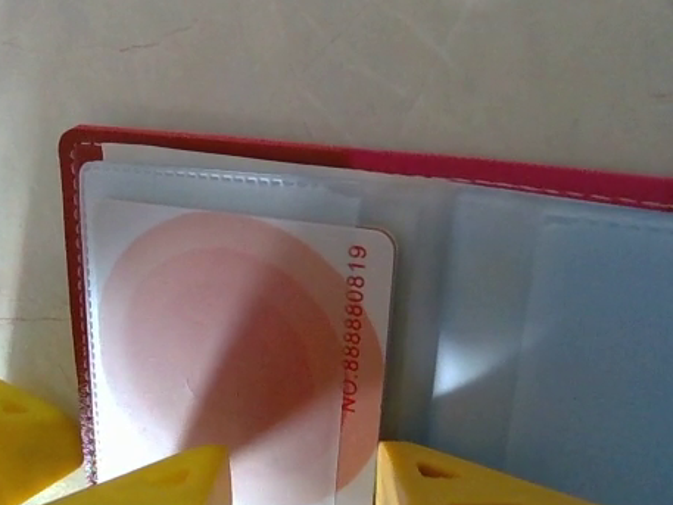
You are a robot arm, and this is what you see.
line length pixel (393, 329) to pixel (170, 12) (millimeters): 67
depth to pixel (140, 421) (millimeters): 112
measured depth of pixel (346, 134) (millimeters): 92
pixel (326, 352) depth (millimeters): 93
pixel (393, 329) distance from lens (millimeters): 90
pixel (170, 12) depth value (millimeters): 100
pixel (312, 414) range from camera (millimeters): 96
